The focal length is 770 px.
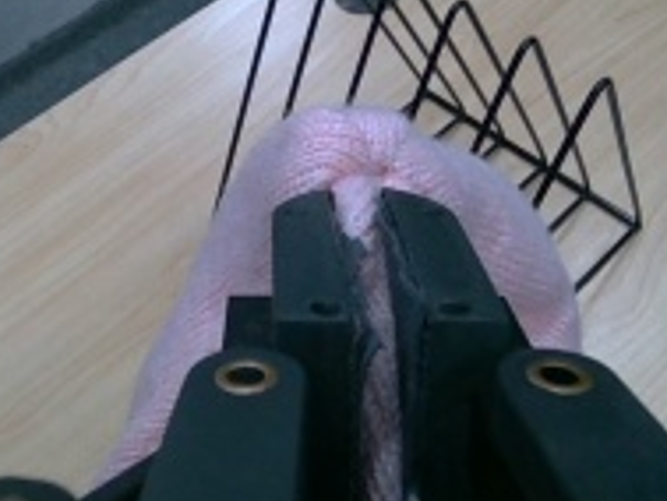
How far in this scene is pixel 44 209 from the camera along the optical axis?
46.8 cm

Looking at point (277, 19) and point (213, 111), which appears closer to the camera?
point (213, 111)

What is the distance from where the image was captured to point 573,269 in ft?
1.392

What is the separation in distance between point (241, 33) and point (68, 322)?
9.89 inches

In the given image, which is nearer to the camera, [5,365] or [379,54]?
[5,365]

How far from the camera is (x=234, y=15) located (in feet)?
1.848

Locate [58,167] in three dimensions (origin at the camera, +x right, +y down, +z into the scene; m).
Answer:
(-0.181, -0.054, 0.487)

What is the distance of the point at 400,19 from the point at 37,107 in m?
0.998

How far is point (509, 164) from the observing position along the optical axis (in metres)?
0.467

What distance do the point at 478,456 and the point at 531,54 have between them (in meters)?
0.476

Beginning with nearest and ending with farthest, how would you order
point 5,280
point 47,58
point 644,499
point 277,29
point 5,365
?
point 644,499, point 5,365, point 5,280, point 277,29, point 47,58

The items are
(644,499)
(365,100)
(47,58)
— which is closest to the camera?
(644,499)

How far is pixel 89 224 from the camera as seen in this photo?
18.10 inches

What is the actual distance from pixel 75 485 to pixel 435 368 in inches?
13.24

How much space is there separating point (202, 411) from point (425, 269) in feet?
0.108

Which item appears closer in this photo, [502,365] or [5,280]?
[502,365]

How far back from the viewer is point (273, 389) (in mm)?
70

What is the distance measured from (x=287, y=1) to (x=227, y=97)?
0.348ft

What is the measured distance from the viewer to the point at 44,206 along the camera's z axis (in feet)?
1.542

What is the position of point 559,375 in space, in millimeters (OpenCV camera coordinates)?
(21, 12, 76)

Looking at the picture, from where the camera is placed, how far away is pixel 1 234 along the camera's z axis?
45.9 centimetres

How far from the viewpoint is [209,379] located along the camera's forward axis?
0.232 feet

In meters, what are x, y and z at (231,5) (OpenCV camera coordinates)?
(-0.079, -0.187, 0.571)
